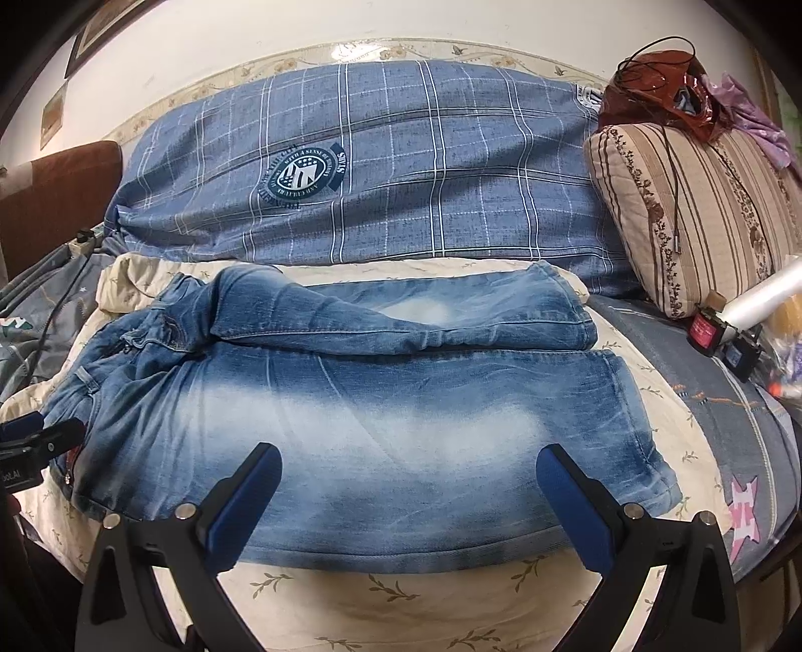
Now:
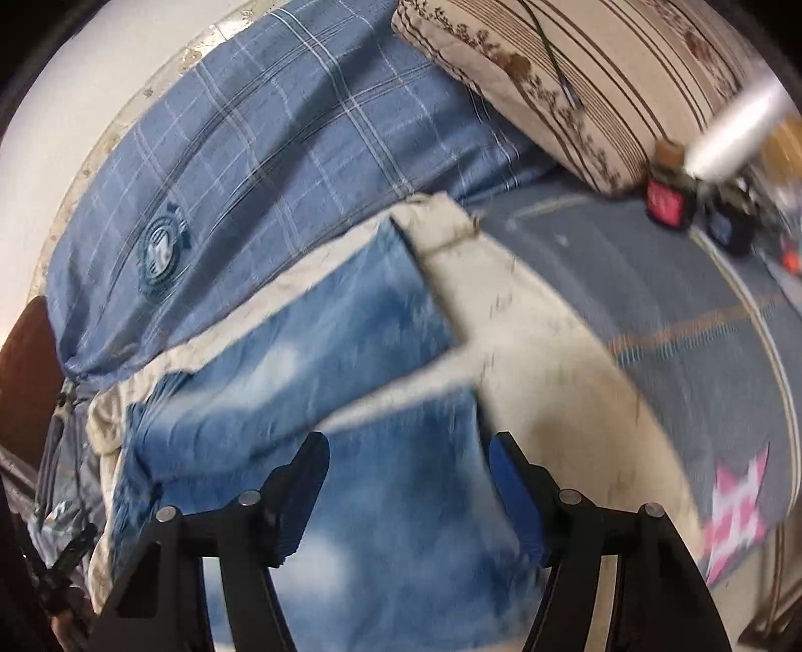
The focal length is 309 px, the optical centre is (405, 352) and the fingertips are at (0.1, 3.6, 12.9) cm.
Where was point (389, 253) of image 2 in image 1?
[554, 278]
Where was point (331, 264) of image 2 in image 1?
[476, 271]
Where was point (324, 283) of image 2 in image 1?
[475, 278]
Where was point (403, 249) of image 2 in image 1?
[563, 280]
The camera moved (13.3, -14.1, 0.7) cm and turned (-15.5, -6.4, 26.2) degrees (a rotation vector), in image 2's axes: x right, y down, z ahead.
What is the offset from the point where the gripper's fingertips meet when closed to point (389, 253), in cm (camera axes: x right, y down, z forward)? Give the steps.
Same point in image 1: (554, 278)
Lens distortion: too large to triangulate
Depth by eye: about 23.3 cm
Right of the camera: about -1.2 cm
Down from the camera: about -7.8 cm
From the fingertips = (right, down, depth) - fingertips = (-1.2, -7.8, 23.3) - (0.1, 3.6, 12.9) = (-1.3, -11.4, 10.4) cm
If I closed now, would that point be between the fingertips? no
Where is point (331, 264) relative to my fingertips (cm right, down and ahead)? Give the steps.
Same point in image 1: (476, 271)
Lens distortion: small
With the camera's turn undone = (476, 271) rotated by (15.5, 6.4, -26.2) degrees = (453, 134)
Disparity in y = 134 - 264 = -130 px
Pixels from centre = 134 - 352 = -218 px
Depth = (focal length * move down - pixels from centre * move ahead) / disparity = (309 * (-14.1) - (-218) * 0.7) / (-130) = (-4356.9 - (-152.6)) / (-130) = -4204.3 / (-130) = 32.3 cm
Right of the camera: about -8.1 cm
Down from the camera: about -9.7 cm
From the fingertips = (right, down, depth) - fingertips = (-8.1, -9.7, 32.3) - (0.1, 3.6, 12.9) = (-8.2, -13.3, 19.4) cm
If I closed now, would that point be between the fingertips? no
